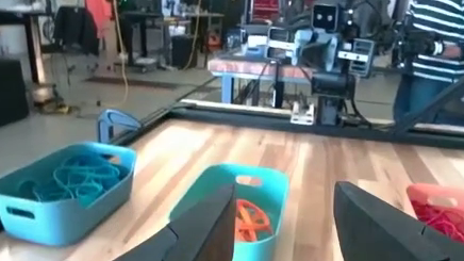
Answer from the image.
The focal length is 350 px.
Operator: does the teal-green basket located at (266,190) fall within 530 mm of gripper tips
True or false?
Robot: true
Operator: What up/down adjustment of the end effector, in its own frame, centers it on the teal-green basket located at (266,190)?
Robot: down: 151 mm
